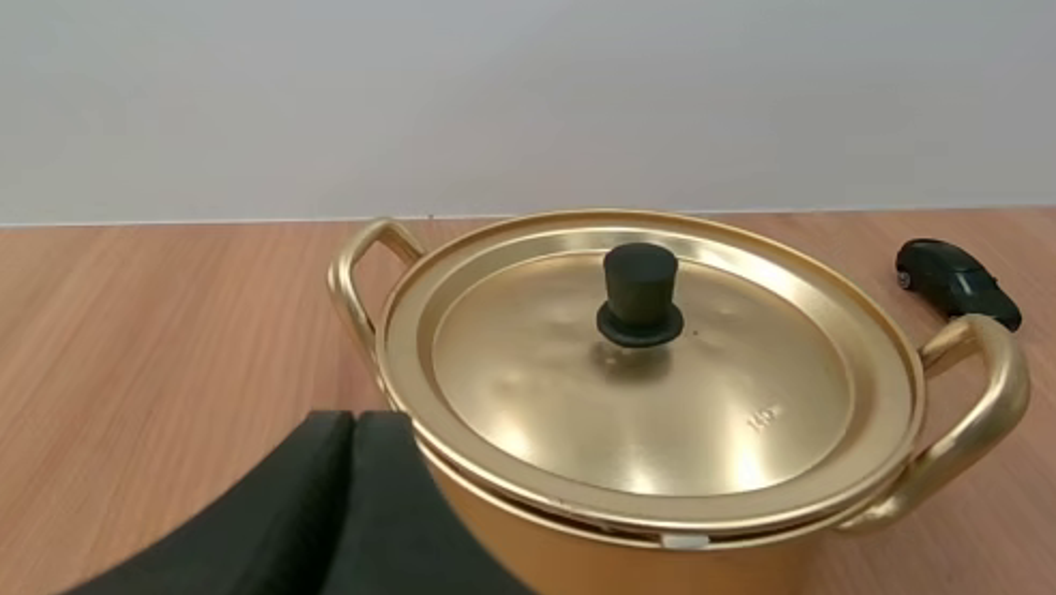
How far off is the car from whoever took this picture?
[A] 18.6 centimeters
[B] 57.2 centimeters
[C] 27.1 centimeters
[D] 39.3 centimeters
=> [D]
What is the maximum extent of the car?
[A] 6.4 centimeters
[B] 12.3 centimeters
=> [A]
